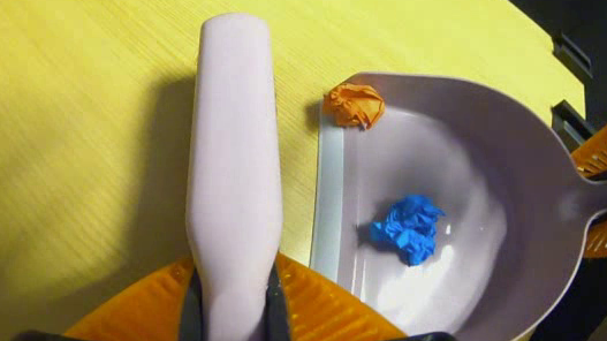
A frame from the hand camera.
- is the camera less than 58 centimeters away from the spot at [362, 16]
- Yes
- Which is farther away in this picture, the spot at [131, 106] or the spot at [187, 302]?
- The spot at [131, 106]
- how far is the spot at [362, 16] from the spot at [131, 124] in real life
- 20.5 centimeters
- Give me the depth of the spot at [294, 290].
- 12.3 centimeters
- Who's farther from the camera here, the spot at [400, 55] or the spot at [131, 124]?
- The spot at [400, 55]
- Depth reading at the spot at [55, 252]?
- 15.1 centimeters
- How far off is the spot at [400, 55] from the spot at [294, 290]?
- 22.4 centimeters
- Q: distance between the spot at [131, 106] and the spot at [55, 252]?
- 10.2 centimeters
